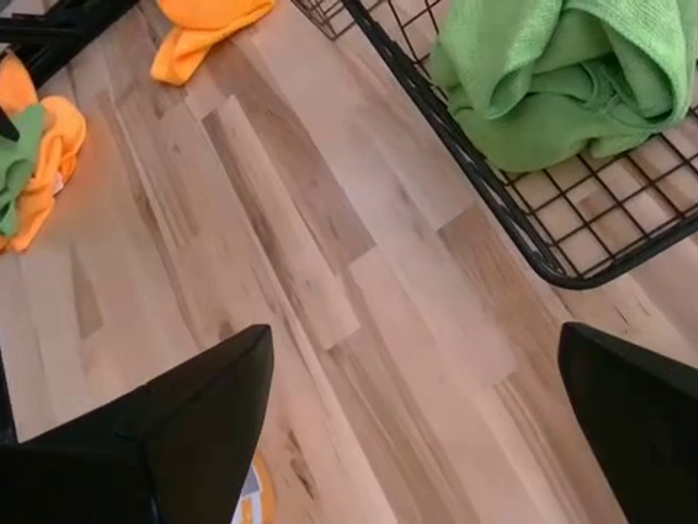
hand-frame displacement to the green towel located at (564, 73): 10.3cm to the right, 6.4cm up, 21.3cm forward
